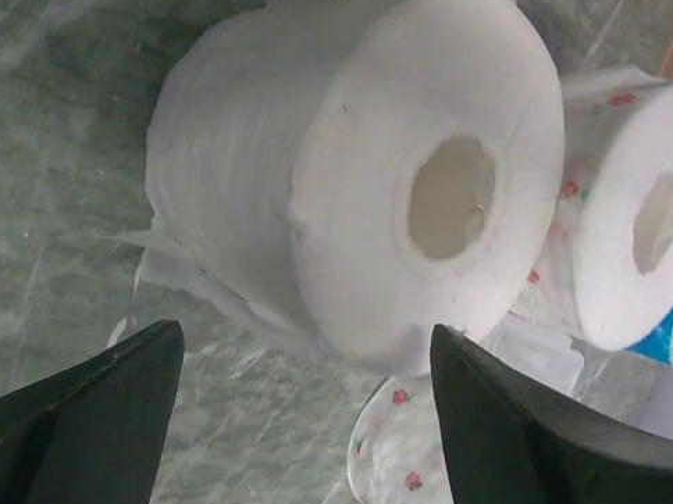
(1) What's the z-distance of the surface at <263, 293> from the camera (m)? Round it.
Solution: 0.15 m
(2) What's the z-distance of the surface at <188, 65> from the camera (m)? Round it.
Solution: 0.19 m
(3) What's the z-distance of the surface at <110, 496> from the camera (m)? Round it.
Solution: 0.10 m
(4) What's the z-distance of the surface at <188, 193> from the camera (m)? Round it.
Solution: 0.17 m
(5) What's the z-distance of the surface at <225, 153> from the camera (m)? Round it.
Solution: 0.15 m
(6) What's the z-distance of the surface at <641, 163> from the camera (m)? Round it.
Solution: 0.19 m
